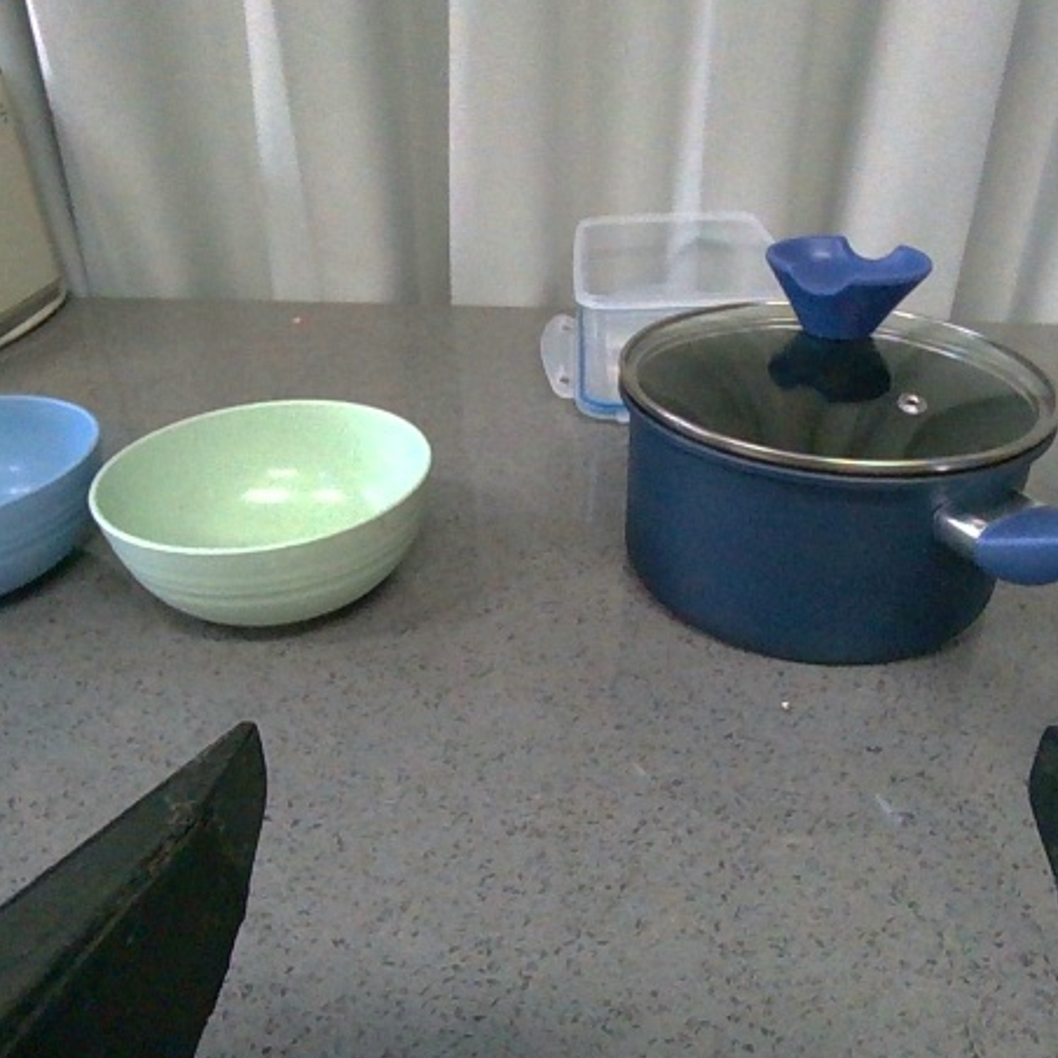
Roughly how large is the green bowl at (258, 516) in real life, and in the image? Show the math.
True span ≈ 12.5 cm
Edges: (92, 512), (422, 512)
Span in the image = 422 − 92 = 330 px
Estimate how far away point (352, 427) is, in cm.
43.1
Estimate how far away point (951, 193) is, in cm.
67.5
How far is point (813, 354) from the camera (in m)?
0.370
